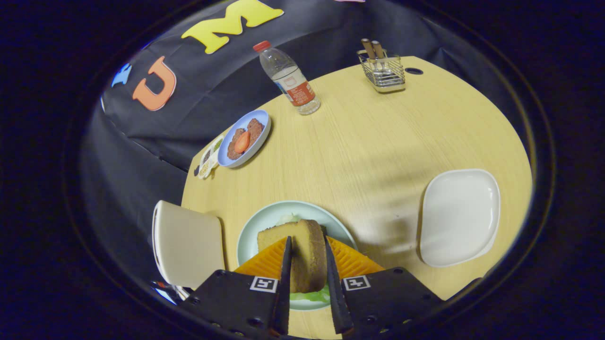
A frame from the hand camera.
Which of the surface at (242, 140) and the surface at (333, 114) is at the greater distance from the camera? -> The surface at (242, 140)
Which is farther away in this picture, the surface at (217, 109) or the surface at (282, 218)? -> The surface at (217, 109)
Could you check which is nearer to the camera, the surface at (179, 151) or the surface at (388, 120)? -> The surface at (388, 120)
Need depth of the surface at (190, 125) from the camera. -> 22.4 inches
